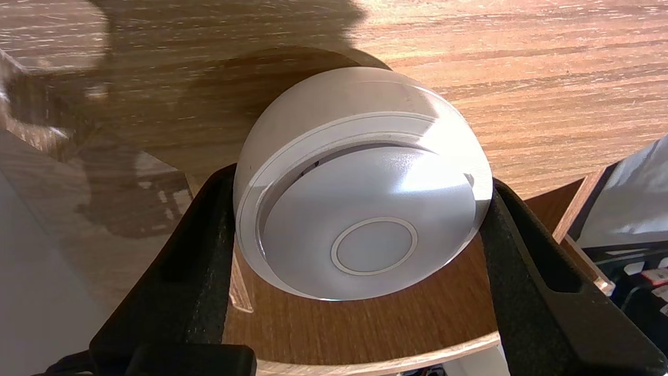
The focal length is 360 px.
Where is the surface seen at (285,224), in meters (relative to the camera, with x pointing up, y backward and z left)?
(-0.010, -0.097, 0.013)

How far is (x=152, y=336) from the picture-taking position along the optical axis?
64 millimetres

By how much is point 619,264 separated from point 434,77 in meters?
0.450

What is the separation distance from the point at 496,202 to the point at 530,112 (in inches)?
3.41

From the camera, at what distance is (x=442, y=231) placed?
4.23 inches

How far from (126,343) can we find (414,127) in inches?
3.01

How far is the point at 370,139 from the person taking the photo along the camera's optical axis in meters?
0.089

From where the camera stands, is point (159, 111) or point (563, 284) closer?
point (563, 284)

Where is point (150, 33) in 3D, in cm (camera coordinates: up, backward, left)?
(5.1, -11.8, 6.1)

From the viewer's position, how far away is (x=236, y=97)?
136 mm

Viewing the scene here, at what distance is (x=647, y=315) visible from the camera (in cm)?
42.5

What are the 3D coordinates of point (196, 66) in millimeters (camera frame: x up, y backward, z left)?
(43, -127, 49)

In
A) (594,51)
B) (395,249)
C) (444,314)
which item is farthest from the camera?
(444,314)

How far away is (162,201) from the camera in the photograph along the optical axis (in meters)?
0.903

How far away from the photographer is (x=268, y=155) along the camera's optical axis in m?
0.090

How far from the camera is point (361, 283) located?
118 millimetres

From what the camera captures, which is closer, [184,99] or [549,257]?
[549,257]

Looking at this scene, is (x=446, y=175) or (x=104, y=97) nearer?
(x=446, y=175)

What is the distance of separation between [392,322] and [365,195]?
270 millimetres

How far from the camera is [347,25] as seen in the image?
0.419 feet

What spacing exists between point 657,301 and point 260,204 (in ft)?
1.746

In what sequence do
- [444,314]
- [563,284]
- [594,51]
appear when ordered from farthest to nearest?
1. [444,314]
2. [594,51]
3. [563,284]

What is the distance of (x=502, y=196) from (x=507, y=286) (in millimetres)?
28
